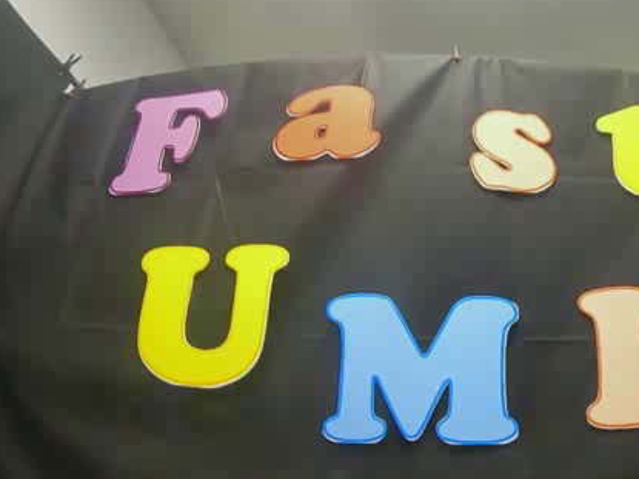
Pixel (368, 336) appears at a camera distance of 84.1cm.
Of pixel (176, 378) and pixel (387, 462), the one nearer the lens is pixel (387, 462).
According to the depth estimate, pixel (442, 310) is 83.6cm from the camera.
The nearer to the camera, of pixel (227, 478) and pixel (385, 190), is pixel (227, 478).
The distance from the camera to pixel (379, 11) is 207.7cm.
